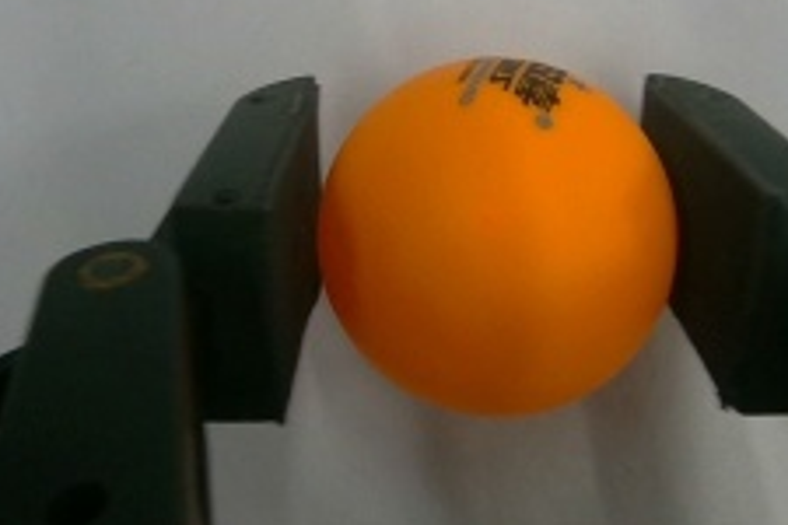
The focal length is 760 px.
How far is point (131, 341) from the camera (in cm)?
6.2
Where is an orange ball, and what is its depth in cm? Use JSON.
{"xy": [499, 243], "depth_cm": 7.6}
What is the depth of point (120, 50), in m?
0.114
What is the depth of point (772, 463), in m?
0.102
